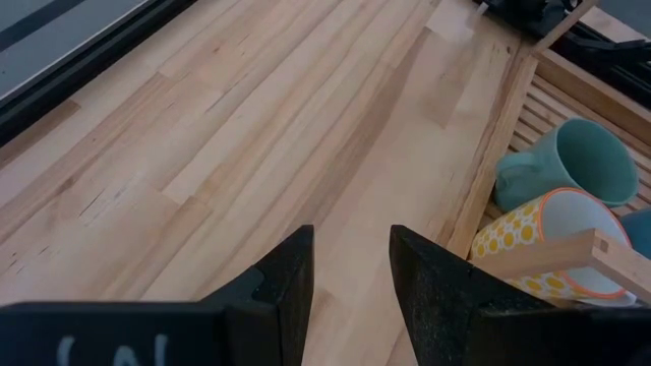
Does the handle sit left of your fingertips? No.
the spot where the mug at (577, 158) is: what camera-relative move (left/right, up/down, forward/back) gets the handle at (516, 162) there? Measure in mm. A rough figure will do. Right by 86 millimetres; up by 7 millimetres; forward by 37 millimetres.
